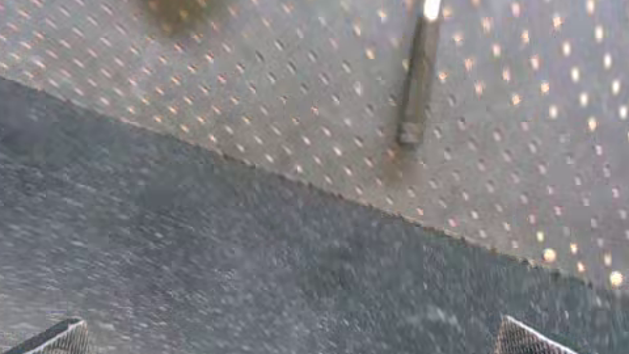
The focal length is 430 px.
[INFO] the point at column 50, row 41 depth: 14.1 in
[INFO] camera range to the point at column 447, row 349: 10.3 in
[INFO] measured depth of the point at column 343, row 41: 12.3 in
